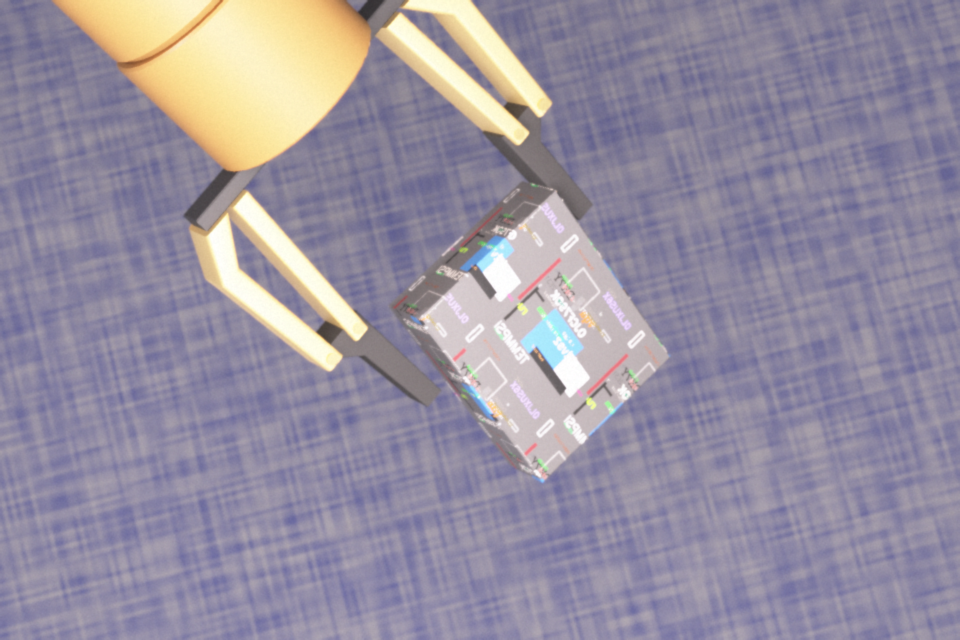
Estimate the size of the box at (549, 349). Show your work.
True size ≈ 9.4 cm
Endpoints: (463, 236), (604, 421)
Apparent size = √((604 - 463)² + (421 - 236)²) = 233 px
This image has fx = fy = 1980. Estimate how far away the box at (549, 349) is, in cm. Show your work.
Depth = focal length · true size / apparent size = 1980 · 9.4 / 233 = 79.9 cm
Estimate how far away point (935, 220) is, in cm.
109.5
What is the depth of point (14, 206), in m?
1.095
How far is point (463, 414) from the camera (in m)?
1.080
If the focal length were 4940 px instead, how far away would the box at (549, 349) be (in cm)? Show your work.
Depth = focal length · true size / apparent size = 4940 · 9.4 / 233 = 199.3 cm
